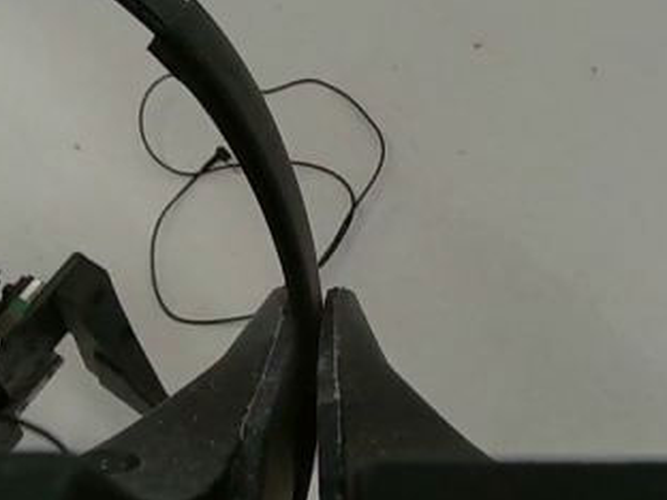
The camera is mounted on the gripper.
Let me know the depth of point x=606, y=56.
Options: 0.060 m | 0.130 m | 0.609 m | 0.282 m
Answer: 0.609 m
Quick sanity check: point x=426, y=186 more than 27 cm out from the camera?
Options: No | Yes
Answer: Yes
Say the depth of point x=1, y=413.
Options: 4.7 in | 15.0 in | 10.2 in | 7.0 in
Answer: 15.0 in
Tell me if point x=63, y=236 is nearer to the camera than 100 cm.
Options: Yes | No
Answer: Yes
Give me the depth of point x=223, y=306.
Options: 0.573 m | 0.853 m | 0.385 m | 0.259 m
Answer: 0.573 m
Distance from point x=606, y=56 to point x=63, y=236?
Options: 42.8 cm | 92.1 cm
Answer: 42.8 cm
